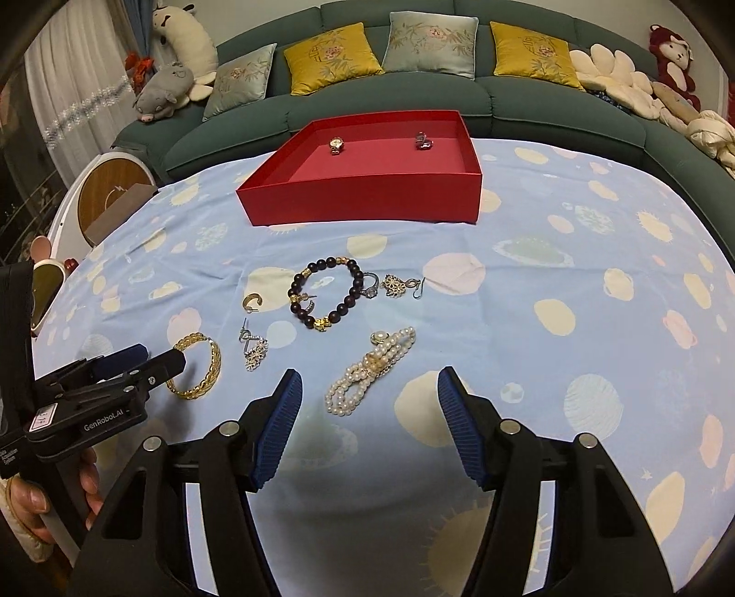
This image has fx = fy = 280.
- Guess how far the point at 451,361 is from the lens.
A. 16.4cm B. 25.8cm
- A.
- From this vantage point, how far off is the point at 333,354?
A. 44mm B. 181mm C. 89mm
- B.
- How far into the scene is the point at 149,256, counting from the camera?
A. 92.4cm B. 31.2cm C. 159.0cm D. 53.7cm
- B.
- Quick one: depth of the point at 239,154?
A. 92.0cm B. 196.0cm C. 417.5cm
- A.
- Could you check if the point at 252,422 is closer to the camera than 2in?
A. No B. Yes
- A.
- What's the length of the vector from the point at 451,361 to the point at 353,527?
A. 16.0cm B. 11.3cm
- B.
